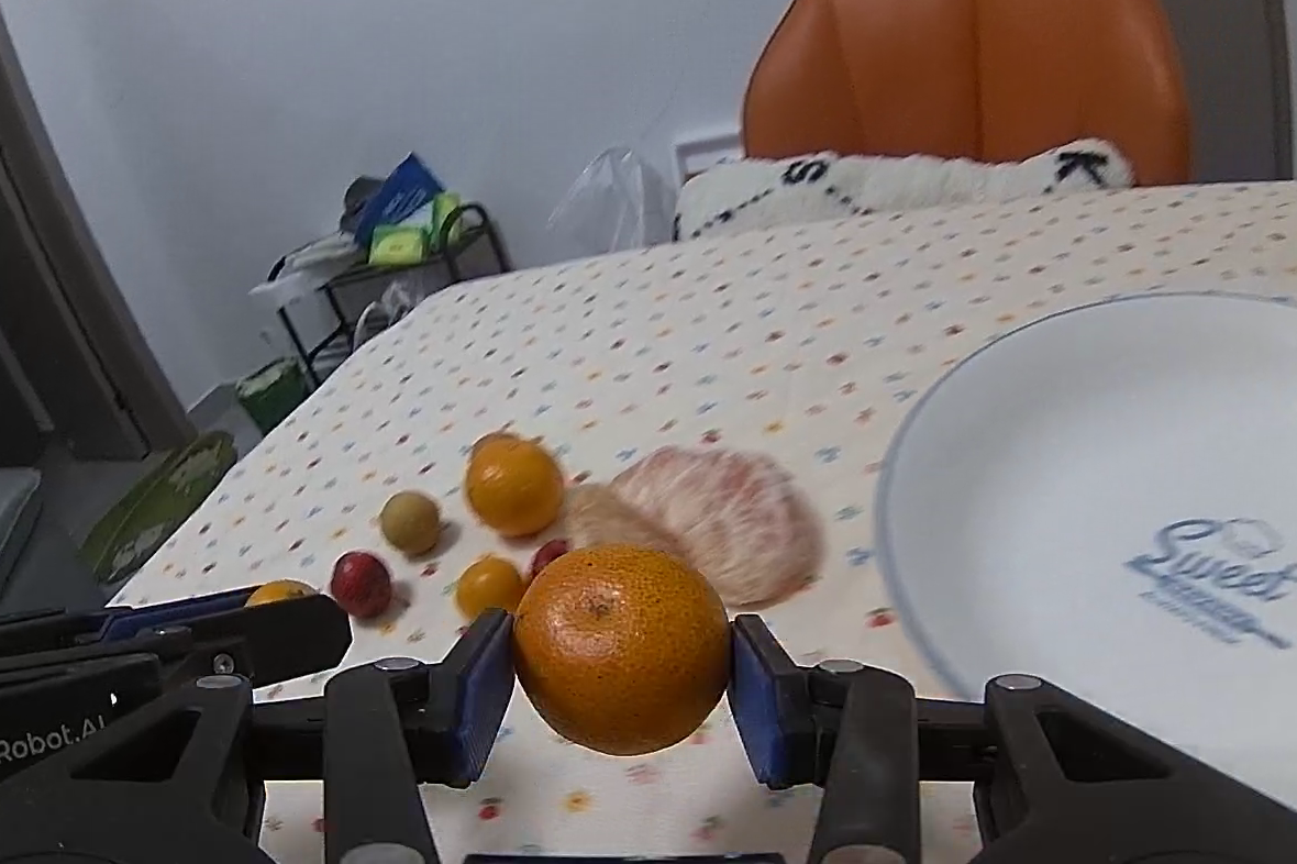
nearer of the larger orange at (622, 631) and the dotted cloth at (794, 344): the larger orange
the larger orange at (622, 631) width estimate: 3.4 centimeters
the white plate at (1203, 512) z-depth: 20.7 centimeters
